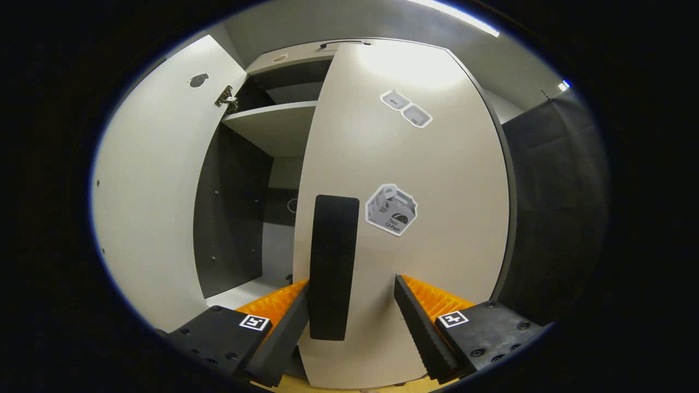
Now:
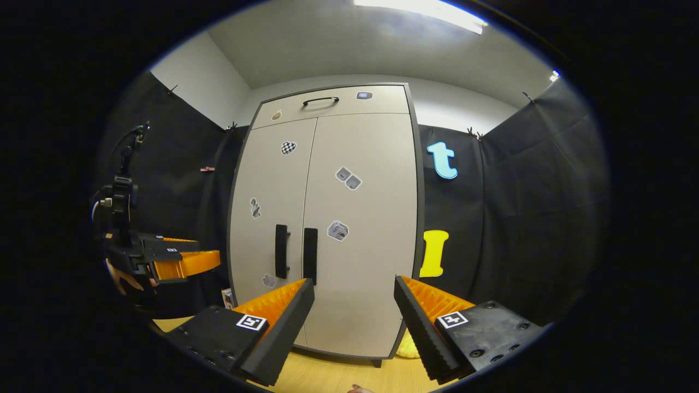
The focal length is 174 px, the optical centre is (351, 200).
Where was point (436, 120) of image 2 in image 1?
hidden
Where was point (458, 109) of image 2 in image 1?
hidden
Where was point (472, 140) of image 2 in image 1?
hidden
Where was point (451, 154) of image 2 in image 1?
hidden
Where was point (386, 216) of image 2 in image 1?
[477, 183]
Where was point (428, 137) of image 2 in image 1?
hidden
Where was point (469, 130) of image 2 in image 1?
hidden
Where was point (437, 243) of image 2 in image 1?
hidden
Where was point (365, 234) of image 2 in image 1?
[447, 218]
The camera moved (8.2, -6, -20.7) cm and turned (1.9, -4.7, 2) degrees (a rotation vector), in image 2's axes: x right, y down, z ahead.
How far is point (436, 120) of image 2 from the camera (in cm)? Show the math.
In image 1: hidden, so can't triangulate
Depth ≈ 109.5 cm
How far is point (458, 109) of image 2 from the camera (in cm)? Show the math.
In image 1: hidden, so can't triangulate
Depth ≈ 111.6 cm
